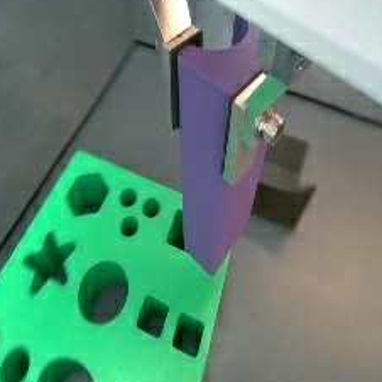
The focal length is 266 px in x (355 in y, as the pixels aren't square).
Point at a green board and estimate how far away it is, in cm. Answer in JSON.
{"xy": [73, 288], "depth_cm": 28.0}
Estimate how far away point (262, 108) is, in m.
0.105
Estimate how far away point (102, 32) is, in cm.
48.5
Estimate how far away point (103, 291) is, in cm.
32.8
